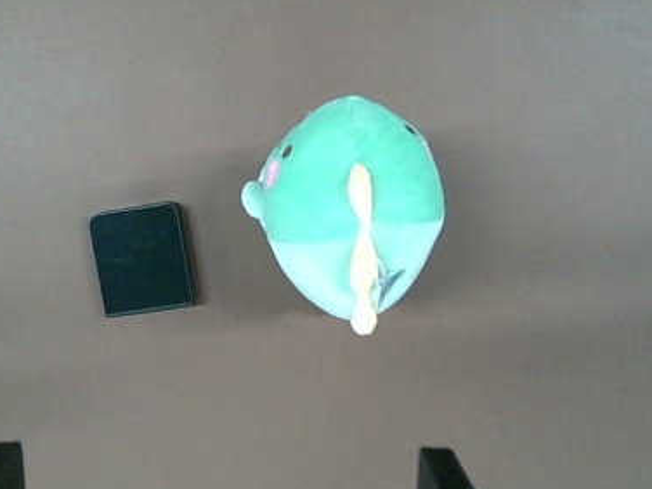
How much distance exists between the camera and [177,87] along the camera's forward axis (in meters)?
0.514

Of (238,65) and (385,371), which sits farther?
(385,371)

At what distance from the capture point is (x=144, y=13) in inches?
19.86

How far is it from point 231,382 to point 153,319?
82 millimetres

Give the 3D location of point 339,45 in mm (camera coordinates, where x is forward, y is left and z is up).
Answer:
(514, -10, 153)

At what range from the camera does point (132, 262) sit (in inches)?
20.60

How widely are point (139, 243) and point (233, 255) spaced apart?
7.5 cm

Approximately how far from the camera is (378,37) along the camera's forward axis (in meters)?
0.515

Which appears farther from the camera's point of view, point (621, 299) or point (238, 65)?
point (621, 299)

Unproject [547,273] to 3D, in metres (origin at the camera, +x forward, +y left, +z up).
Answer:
(0.548, -0.174, -0.022)

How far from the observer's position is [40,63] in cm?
50.7

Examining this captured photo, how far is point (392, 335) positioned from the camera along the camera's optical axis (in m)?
0.551

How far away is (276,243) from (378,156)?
81 mm

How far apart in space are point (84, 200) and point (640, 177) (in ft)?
1.441

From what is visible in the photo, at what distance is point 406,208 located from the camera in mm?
357

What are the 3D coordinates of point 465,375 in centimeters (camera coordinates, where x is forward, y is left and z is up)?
(55.9, -11.2, -10.6)

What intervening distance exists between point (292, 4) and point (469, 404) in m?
0.350

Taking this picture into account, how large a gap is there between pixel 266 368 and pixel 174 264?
0.114 metres

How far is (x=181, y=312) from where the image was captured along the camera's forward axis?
1.779 feet

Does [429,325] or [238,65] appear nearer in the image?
[238,65]

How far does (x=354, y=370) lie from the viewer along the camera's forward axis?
21.84 inches
